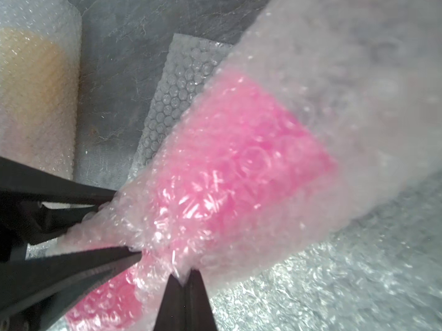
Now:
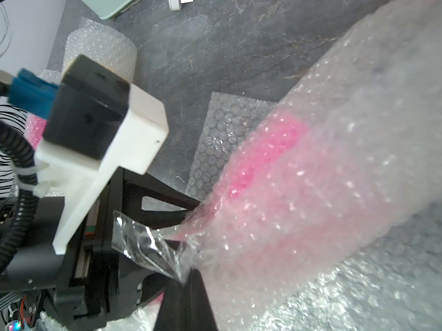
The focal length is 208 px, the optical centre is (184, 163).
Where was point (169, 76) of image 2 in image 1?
[120, 45]
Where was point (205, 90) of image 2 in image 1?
[161, 59]
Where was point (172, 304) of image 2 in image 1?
on the gripper
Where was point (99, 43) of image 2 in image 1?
[28, 6]
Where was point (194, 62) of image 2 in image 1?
[147, 26]
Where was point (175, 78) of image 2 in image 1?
[127, 47]
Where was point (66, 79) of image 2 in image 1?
moved
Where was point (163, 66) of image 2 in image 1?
[113, 34]
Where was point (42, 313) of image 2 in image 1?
hidden
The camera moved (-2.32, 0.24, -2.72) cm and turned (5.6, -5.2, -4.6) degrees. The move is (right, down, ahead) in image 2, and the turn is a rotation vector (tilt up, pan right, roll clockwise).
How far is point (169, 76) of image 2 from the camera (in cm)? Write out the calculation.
Match in image 1: (120, 45)
Lens distortion: small, but non-square pixels can throw off triangulation
Depth ≈ 31.2 cm
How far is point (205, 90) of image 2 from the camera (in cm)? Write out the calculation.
Match in image 1: (161, 59)
Lens distortion: small, but non-square pixels can throw off triangulation
Depth ≈ 26.9 cm
